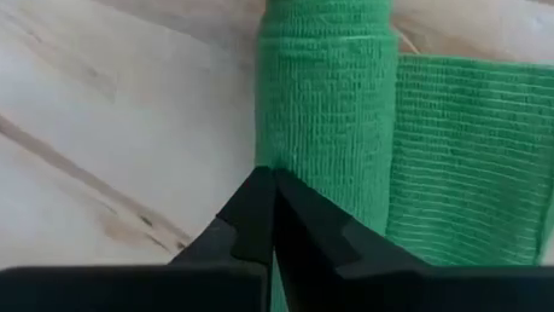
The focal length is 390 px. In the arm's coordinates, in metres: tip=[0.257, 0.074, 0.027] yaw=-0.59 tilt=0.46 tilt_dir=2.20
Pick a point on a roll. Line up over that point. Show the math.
Roll: at (326, 103)
Where the gripper would land: (310, 148)
Error right in the picture: about 0.012 m
Error up in the picture: about 0.023 m
Picture right, in the arm's axes = (cos(yaw), sin(yaw)) = (cos(-0.59), sin(-0.59)) = (0.831, -0.556)
Picture up, in the arm's axes = (-sin(yaw), cos(yaw)) = (0.556, 0.831)
Move = error right * picture right + error up * picture up = 0.012 * (0.831, -0.556) + 0.023 * (0.556, 0.831) = (0.023, 0.012) m
Goal = tip + move = (0.257, 0.074) + (0.023, 0.012) = (0.280, 0.086) m
Length of the move = sqrt(0.023^2 + 0.012^2) = 0.026 m
Already lined up (within 0.02 m)? 0.026 >= 0.02, so no
